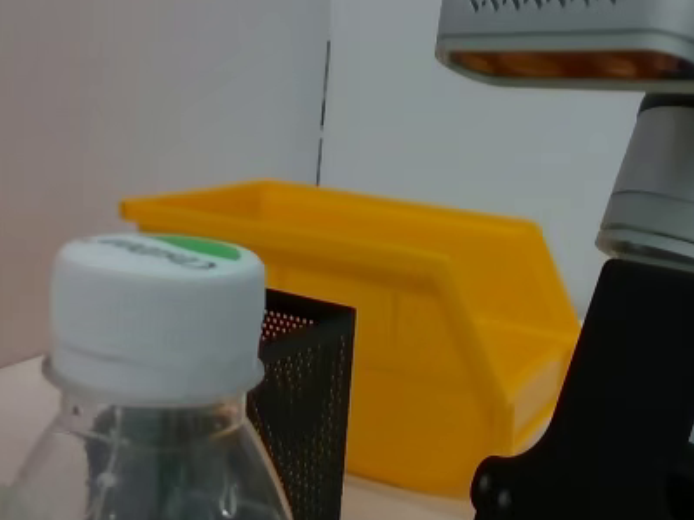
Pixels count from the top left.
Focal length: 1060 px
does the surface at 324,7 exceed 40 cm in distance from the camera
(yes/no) Yes
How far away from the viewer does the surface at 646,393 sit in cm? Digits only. 27.7
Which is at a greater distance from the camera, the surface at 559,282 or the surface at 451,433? surface at 559,282
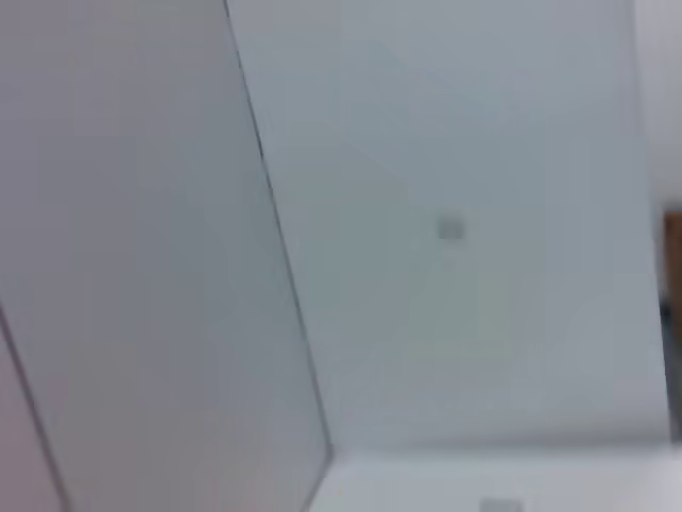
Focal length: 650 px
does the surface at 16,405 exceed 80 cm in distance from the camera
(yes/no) No
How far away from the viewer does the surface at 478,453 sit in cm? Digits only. 75.9
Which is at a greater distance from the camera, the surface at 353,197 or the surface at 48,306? surface at 353,197
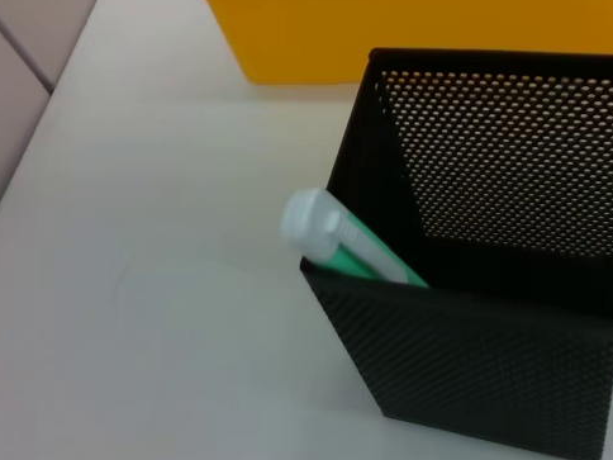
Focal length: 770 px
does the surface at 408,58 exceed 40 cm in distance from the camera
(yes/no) No
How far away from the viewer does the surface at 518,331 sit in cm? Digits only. 17.9
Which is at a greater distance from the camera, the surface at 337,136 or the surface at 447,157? surface at 337,136
